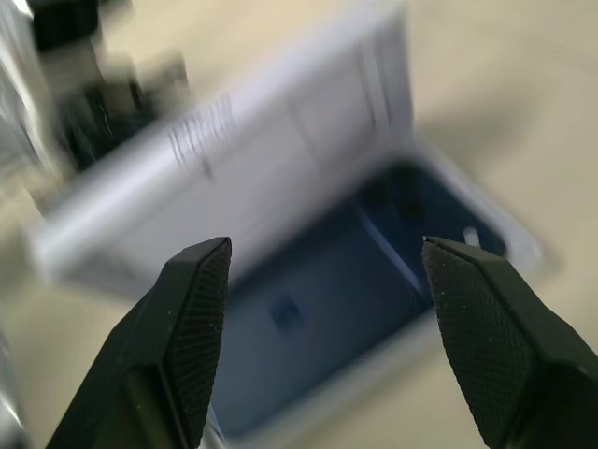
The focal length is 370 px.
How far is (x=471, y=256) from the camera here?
78 mm

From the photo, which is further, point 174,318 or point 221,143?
point 221,143

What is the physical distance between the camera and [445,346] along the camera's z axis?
8.6cm

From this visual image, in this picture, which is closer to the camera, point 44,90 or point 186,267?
point 186,267

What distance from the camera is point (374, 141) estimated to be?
21.4cm

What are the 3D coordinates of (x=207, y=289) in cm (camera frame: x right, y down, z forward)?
(-1.8, 1.4, 7.8)

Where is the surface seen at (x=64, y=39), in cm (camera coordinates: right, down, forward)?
(-12.2, -9.7, 19.2)

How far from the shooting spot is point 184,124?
0.150m

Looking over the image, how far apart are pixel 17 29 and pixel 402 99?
20.1 cm

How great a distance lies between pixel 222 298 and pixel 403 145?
0.540 feet

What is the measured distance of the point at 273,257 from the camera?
216 millimetres

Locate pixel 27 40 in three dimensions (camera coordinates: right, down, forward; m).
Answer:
(-0.136, -0.094, 0.186)

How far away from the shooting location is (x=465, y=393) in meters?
0.076

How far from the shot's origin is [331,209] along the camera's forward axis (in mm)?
217

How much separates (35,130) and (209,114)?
0.125 meters

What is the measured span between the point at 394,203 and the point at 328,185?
41 mm

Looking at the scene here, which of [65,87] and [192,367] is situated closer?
[192,367]

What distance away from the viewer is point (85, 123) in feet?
0.665

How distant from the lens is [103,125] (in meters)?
0.204

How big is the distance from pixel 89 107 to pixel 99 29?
44 mm

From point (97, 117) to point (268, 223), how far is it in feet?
0.367
